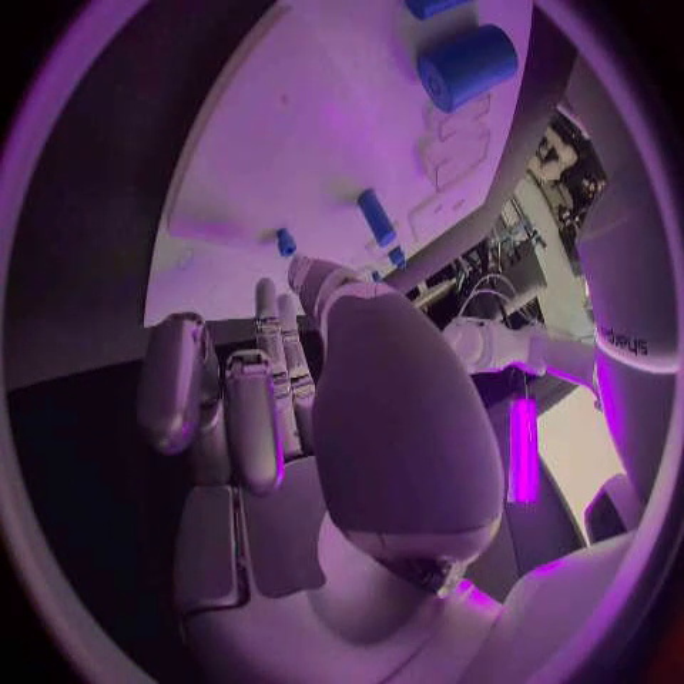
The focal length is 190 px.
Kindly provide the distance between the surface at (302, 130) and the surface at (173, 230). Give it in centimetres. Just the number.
9.5
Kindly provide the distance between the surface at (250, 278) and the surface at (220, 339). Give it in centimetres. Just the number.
14.3
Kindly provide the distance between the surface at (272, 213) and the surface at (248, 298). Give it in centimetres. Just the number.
10.8
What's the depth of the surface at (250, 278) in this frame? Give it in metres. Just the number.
0.181
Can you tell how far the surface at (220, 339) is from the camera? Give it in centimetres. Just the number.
27.4
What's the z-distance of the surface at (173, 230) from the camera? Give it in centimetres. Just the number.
8.9
